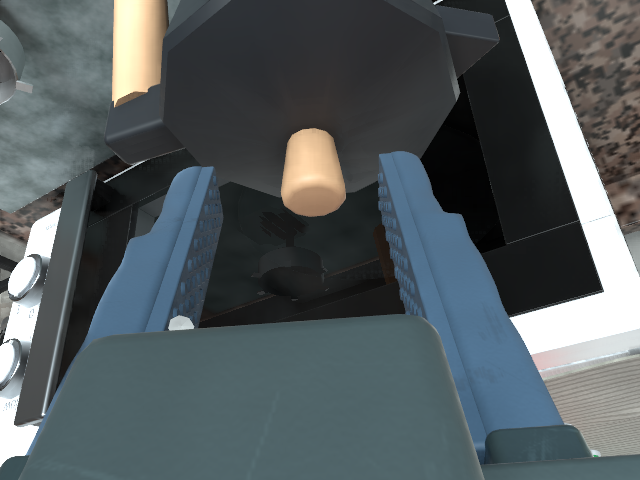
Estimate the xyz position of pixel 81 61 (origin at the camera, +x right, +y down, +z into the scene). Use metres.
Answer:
(-0.164, -0.122, 0.406)

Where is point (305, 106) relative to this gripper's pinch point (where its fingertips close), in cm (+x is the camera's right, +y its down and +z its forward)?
(0.1, -2.7, 2.1)

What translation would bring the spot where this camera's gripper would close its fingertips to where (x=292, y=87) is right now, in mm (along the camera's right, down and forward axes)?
(-3, -32, 17)

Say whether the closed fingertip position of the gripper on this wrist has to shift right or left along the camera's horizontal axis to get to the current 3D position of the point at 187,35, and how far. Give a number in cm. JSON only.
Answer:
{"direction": "left", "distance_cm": 3.4}

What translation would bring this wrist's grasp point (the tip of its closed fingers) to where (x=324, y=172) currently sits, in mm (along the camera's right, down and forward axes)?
(7, -6, 15)

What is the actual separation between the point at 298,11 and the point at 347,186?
8.5cm

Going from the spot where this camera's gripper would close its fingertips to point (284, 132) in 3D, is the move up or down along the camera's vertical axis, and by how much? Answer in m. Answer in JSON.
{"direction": "up", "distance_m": 0.020}

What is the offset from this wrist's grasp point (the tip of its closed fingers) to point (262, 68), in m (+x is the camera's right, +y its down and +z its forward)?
(-0.012, -0.037, 0.014)

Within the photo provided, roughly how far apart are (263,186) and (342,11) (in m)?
0.09

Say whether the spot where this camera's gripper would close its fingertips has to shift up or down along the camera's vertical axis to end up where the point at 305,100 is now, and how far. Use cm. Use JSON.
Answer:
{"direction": "up", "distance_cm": 2.9}

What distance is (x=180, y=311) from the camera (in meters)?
0.11

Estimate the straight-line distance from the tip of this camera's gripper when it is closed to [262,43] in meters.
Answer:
0.05

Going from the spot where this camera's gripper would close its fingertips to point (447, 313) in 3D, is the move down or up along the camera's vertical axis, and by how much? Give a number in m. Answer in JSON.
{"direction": "down", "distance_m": 0.028}

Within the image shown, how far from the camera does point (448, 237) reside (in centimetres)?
12.2

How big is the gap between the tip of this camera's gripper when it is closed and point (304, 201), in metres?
0.02

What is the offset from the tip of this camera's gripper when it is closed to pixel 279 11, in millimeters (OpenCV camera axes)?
(-6, -51, 3)

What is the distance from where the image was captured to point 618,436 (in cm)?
38.0

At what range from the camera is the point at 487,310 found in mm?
101

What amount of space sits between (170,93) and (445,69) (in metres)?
0.09

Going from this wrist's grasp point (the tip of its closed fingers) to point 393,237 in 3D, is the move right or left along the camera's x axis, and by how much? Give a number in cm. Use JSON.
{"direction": "right", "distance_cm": 2.3}
